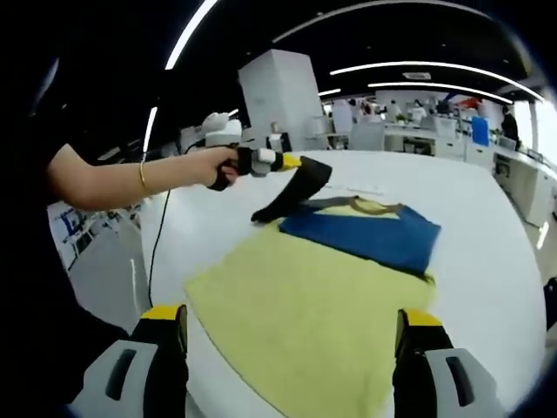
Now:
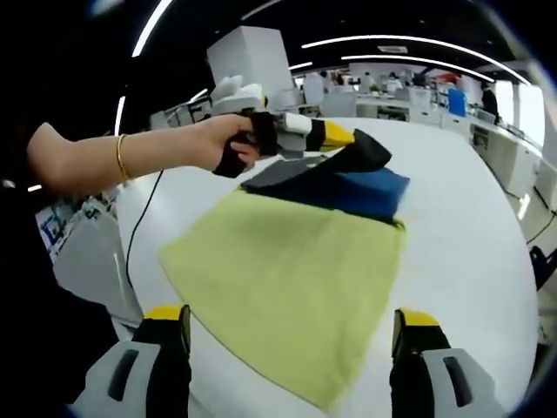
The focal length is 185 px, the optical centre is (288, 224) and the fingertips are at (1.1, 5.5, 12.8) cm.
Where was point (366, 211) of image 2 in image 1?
[398, 263]
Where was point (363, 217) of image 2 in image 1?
[395, 270]
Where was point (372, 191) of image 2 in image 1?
[403, 240]
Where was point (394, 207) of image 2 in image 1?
[426, 261]
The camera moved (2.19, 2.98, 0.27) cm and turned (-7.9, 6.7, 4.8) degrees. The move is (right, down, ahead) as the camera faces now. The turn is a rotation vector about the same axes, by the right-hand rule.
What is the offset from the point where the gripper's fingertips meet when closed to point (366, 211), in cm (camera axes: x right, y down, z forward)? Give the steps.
In image 1: (398, 263)
Lens distortion: too large to triangulate
Depth by eye ≈ 25.4 cm
Right of the camera ≈ 11.5 cm
Down from the camera ≈ -1.9 cm
Offset = (right, down, depth) - fingertips = (11.5, -1.9, 25.4) - (1.1, 5.5, 12.8) = (10.4, -7.4, 12.6) cm
Is that point where the fingertips would close? no
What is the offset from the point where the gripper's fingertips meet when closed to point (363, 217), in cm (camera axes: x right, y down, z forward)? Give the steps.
In image 1: (395, 270)
Lens distortion: too large to triangulate
Depth by eye ≈ 25.5 cm
Right of the camera ≈ 11.0 cm
Down from the camera ≈ -1.0 cm
Offset = (right, down, depth) - fingertips = (11.0, -1.0, 25.5) - (1.1, 5.5, 12.8) = (9.9, -6.5, 12.7) cm
Is that point where the fingertips would close? no
